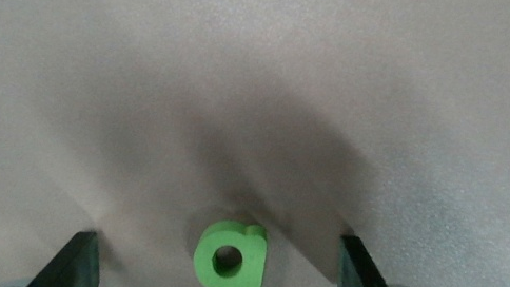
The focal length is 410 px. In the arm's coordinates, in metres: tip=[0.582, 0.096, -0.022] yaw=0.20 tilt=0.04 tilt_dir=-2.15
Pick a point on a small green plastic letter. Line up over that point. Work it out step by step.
Small green plastic letter: at (239, 281)
Where the gripper would land: (219, 255)
Error right in the picture ≈ 0.010 m
Error up in the picture ≈ 0.003 m
Picture right, in the arm's axes = (cos(yaw), sin(yaw)) = (cos(0.20), sin(0.20)) = (0.980, 0.199)
Picture up, in the arm's axes = (-sin(yaw), cos(yaw)) = (-0.199, 0.980)
Move = error right * picture right + error up * picture up = 0.010 * (0.980, 0.199) + 0.003 * (-0.199, 0.980) = (0.009, 0.005) m
Target = tip + move = (0.582, 0.096) + (0.009, 0.005) = (0.591, 0.101) m
Distance to move = sqrt(0.009^2 + 0.005^2) = 0.010 m
Already lined up (within 0.02 m)? 0.010 < 0.02, so yes
